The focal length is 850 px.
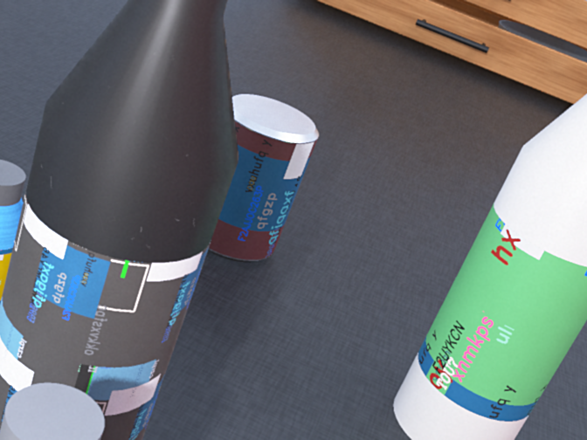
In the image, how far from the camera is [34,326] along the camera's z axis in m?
0.323

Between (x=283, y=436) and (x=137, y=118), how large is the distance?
25.8cm

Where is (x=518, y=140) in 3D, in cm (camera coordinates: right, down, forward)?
(31.8, -11.2, 121.5)

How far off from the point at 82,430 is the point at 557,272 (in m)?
0.292

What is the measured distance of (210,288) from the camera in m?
0.597

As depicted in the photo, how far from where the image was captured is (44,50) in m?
0.896

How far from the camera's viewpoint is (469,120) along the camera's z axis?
1225mm

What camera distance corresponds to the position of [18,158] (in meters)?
0.667

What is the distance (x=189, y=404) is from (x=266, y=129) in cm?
20.7

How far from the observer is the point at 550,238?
0.453 metres

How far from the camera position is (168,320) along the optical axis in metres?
0.335

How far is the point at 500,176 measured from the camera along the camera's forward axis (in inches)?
41.06

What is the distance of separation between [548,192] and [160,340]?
226 mm

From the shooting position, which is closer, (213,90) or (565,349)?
(213,90)

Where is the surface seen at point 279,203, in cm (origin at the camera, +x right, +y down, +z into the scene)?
(-1.0, -1.2, 62.6)

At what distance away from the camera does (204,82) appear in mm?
296

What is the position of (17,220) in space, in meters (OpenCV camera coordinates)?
(-0.151, 0.000, 0.458)

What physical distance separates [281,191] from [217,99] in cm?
31.8

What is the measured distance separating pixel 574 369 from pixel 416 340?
14.0 cm
